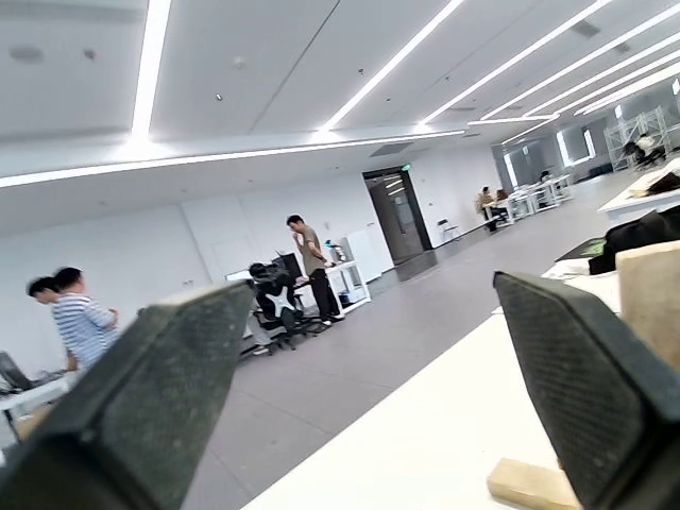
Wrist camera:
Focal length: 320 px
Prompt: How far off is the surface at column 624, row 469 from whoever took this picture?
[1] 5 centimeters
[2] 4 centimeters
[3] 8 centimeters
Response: [1] 5 centimeters

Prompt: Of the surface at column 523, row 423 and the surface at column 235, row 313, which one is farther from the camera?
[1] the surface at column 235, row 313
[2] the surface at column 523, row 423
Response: [2] the surface at column 523, row 423

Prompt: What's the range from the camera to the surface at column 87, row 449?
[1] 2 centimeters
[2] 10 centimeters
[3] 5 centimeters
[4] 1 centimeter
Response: [3] 5 centimeters

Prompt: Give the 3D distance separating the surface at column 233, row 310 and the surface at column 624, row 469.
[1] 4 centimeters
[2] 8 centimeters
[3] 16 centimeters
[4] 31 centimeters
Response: [2] 8 centimeters

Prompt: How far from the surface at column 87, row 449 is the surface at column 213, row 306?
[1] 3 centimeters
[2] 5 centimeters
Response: [1] 3 centimeters

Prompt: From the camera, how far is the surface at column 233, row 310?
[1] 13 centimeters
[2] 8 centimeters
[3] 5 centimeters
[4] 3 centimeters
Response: [2] 8 centimeters

